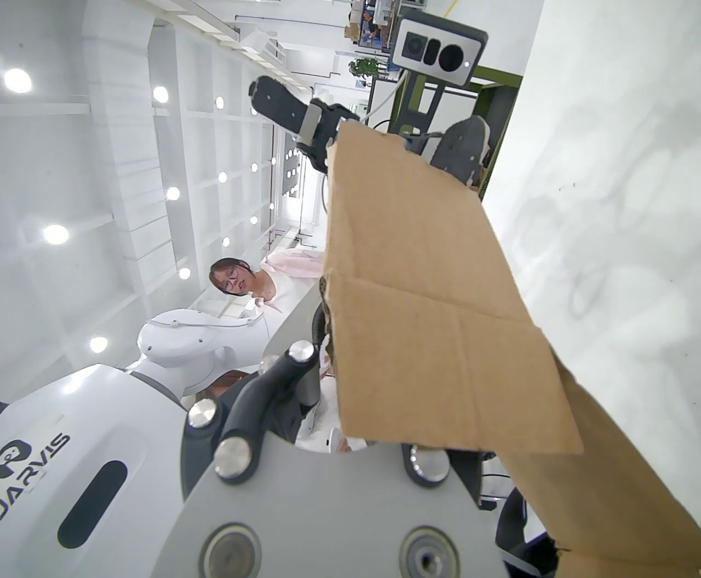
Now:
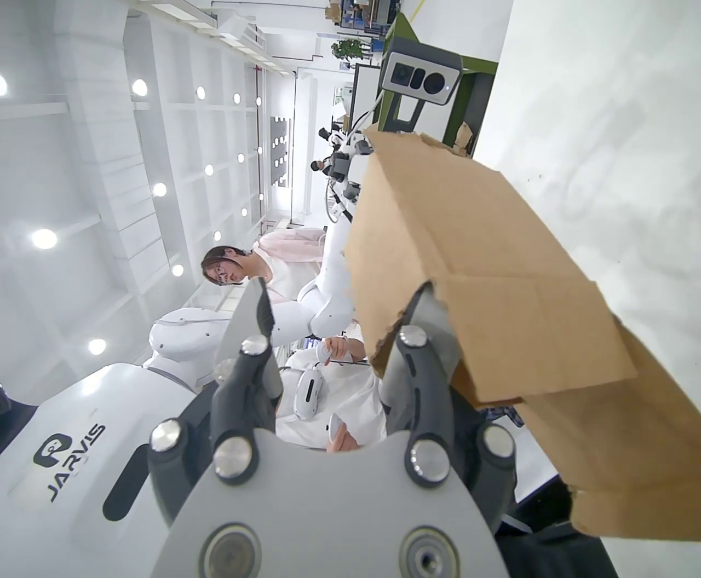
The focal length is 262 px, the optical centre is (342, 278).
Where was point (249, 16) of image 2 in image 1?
[271, 31]
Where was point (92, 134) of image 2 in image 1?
[112, 136]
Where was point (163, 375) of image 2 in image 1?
[146, 382]
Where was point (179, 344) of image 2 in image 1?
[168, 348]
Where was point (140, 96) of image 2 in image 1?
[161, 102]
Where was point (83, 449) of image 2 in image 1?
[42, 461]
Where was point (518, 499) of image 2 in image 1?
[526, 539]
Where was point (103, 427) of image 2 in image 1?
[67, 437]
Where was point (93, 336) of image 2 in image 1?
[95, 333]
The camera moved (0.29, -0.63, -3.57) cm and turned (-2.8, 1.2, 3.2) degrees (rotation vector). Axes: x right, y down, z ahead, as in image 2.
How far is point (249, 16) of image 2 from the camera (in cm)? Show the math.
Same point in image 1: (271, 31)
Lens distortion: too large to triangulate
Depth by eye ~ 418.6 cm
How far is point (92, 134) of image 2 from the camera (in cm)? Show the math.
Same point in image 1: (112, 136)
Lens distortion: too large to triangulate
Depth by eye ~ 315.6 cm
